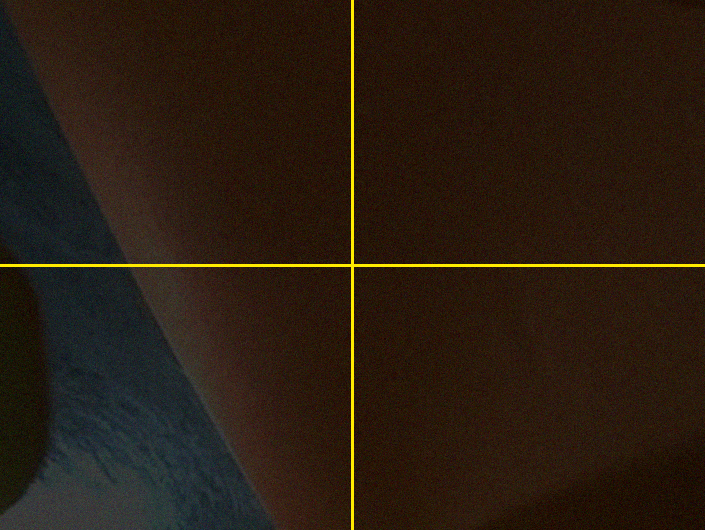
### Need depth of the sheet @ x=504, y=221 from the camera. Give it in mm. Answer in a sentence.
Relative to the camera, the sheet @ x=504, y=221 sits at a depth of 71 millimetres.

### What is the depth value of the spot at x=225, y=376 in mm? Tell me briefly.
The spot at x=225, y=376 sits 100 millimetres from the camera.

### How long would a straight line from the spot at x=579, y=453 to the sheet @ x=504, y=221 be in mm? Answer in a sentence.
The distance from the spot at x=579, y=453 to the sheet @ x=504, y=221 is 17 millimetres.

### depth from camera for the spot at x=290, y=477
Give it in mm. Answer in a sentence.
The distance between the lens and the spot at x=290, y=477 is 95 millimetres.

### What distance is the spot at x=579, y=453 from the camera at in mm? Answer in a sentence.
In this image, the depth of the spot at x=579, y=453 is roughly 72 millimetres.

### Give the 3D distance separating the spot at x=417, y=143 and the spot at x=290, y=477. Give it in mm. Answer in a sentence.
The actual distance between the spot at x=417, y=143 and the spot at x=290, y=477 is close to 37 millimetres.

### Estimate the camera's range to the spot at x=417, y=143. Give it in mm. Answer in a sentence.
The photo places the spot at x=417, y=143 at a depth of 75 millimetres.

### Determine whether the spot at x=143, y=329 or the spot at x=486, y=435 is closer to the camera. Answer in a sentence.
Looking at the spot at x=143, y=329 and the spot at x=486, y=435, the camera sits closer to the spot at x=486, y=435.

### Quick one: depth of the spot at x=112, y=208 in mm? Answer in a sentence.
Judging by eye, the spot at x=112, y=208 is 106 millimetres from the camera.

